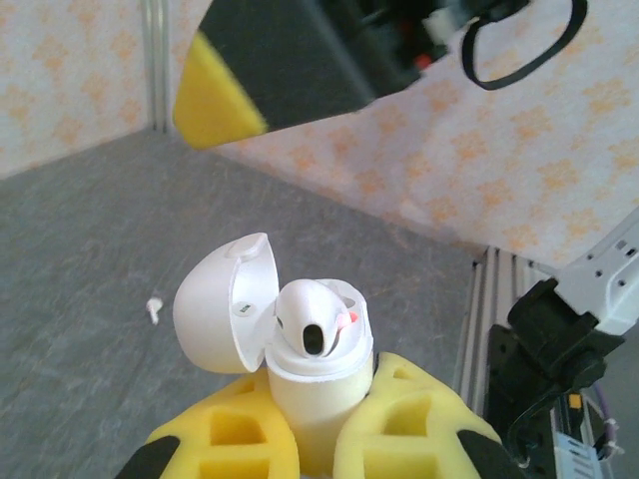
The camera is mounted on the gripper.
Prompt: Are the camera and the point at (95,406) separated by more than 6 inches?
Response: Yes.

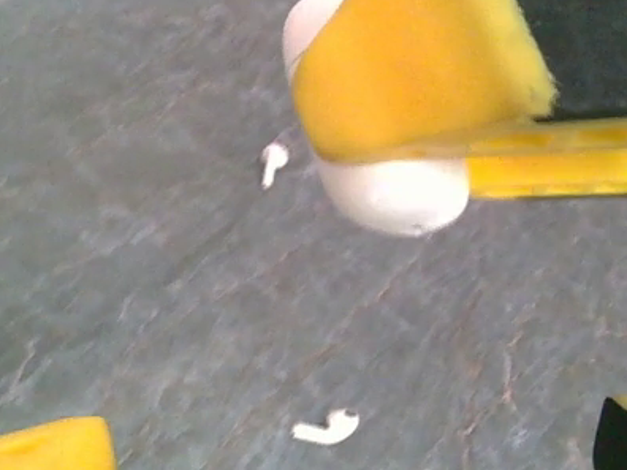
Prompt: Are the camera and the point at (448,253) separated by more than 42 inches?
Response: No.

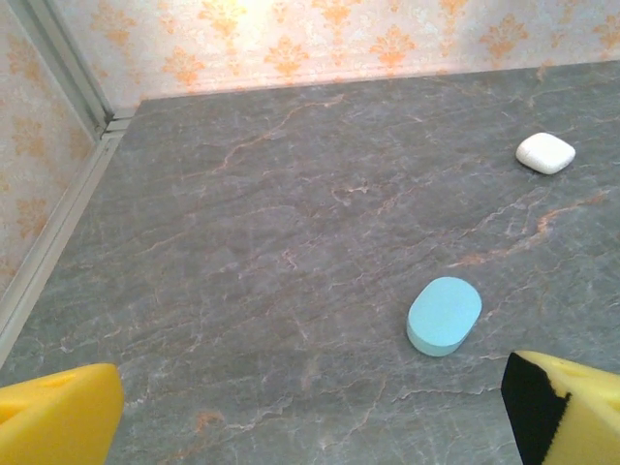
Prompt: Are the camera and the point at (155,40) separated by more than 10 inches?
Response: Yes.

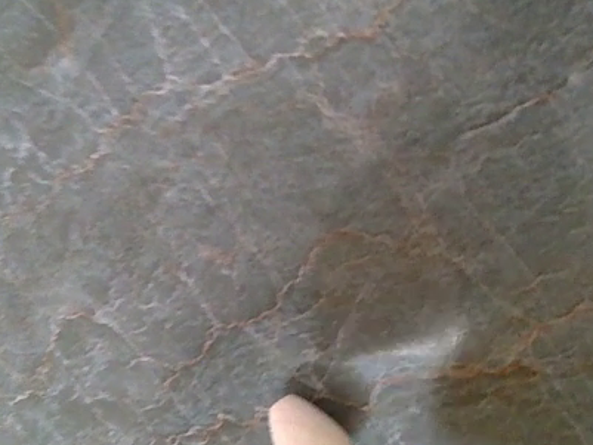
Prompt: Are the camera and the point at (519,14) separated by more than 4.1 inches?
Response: No.

